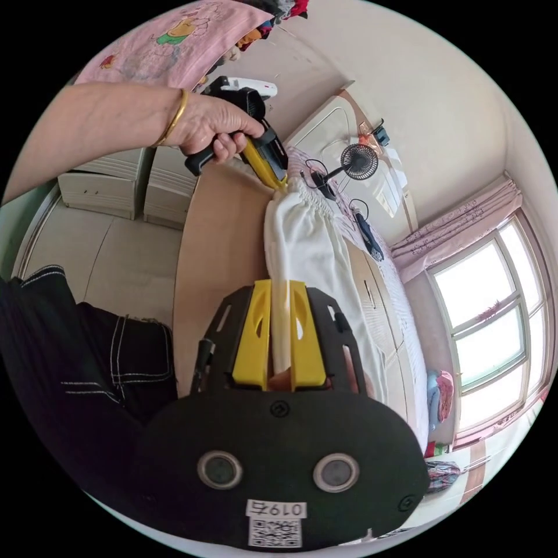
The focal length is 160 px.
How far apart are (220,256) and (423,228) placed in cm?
371.2

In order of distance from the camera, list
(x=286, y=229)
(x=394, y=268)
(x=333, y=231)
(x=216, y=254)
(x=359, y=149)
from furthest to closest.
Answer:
(x=394, y=268) → (x=359, y=149) → (x=333, y=231) → (x=286, y=229) → (x=216, y=254)

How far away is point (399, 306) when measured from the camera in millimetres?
1501

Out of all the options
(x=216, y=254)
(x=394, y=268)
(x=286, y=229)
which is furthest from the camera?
(x=394, y=268)

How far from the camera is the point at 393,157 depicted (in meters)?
1.18

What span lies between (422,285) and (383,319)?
9.067 ft

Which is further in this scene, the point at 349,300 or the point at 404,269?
the point at 404,269

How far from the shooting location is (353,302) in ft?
1.50

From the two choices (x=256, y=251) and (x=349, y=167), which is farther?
(x=349, y=167)

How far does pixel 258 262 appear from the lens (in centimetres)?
30.3

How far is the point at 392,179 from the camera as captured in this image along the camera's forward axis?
143.4 cm

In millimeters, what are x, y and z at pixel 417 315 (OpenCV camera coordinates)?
(2544, 582, 2418)

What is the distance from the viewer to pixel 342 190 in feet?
4.47

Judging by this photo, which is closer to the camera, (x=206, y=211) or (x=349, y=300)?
(x=206, y=211)

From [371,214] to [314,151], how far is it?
1202mm

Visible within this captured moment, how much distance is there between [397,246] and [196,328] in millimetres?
3551

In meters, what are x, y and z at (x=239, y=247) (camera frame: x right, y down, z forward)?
(-0.075, -0.066, 0.287)

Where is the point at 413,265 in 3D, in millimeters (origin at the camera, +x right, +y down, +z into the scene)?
(2487, -360, 2481)

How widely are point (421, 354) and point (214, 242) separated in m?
3.07

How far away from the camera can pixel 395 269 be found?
2.41 metres

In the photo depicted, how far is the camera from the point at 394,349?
0.75m

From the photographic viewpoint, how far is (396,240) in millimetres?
2638

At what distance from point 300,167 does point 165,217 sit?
923 millimetres
